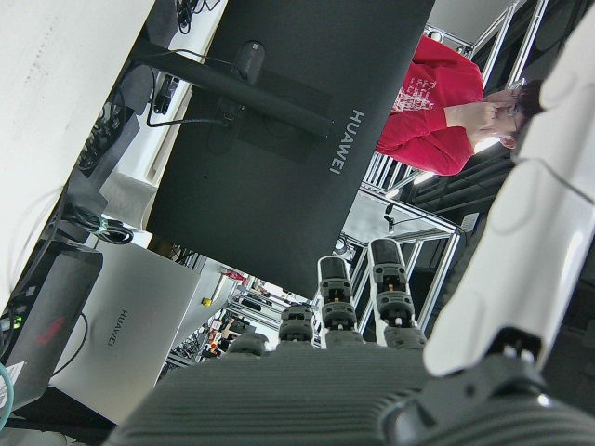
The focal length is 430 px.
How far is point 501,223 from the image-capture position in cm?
7.9

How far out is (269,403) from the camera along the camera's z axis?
8.4 cm

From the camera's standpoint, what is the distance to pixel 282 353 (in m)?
0.100

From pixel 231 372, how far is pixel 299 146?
61.4 centimetres

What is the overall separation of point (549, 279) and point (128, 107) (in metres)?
0.717

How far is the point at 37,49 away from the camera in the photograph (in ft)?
1.201

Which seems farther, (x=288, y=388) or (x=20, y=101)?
(x=20, y=101)

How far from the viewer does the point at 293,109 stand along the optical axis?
618mm

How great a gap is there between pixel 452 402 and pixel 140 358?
2.617ft

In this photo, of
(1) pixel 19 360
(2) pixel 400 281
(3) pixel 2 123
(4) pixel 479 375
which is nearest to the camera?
(4) pixel 479 375

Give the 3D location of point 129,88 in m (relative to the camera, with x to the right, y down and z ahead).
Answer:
(-0.259, -0.211, 0.661)

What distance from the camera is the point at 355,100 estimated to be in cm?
67.6

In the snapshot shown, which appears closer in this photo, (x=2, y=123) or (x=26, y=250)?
(x=2, y=123)

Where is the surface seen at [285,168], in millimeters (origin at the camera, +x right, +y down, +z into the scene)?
(-21, -92, 690)

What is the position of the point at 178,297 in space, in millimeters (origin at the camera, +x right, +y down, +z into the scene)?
(-214, 128, 773)

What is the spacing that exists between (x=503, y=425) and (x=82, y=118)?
1.661 feet

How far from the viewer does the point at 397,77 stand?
67.0 centimetres

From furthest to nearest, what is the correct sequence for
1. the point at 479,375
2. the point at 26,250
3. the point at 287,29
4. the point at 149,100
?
the point at 149,100 → the point at 287,29 → the point at 26,250 → the point at 479,375

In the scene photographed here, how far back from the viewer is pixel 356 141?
2.226 feet

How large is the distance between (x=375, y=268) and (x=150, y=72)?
62.2 cm

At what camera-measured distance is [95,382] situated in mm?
792

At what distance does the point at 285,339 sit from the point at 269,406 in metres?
0.095

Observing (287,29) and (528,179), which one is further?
(287,29)
